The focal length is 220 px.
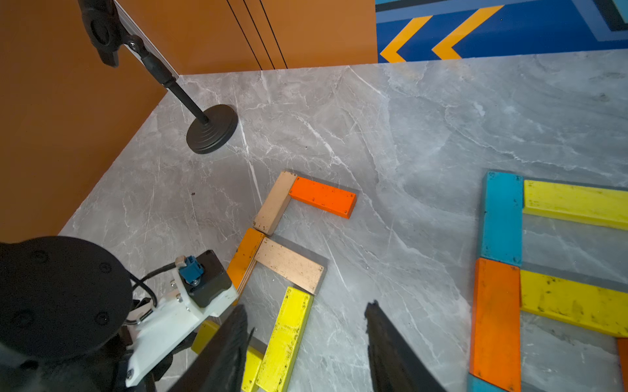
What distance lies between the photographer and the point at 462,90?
310mm

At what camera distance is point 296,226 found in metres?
0.30

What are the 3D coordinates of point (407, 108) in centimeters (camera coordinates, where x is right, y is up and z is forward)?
(14.9, 11.5, 32.6)

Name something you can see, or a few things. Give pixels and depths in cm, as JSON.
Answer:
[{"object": "spare blue block", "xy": [501, 218], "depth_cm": 21.3}]

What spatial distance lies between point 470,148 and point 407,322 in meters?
0.20

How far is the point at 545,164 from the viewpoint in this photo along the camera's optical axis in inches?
9.26

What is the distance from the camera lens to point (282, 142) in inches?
14.89

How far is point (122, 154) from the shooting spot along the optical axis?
536 mm

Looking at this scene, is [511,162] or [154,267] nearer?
[511,162]

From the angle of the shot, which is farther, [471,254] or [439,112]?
[439,112]

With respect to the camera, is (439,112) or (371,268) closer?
(371,268)

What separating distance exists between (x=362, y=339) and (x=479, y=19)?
0.42 meters

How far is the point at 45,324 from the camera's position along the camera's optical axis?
9.5 cm

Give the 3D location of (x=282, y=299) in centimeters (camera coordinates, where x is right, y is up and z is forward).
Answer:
(-2.9, -11.8, 25.9)

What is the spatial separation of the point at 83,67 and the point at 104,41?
0.31 meters

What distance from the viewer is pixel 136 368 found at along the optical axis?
0.17 metres

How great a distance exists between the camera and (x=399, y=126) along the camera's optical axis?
31.6 cm

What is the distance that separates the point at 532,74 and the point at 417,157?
182 millimetres
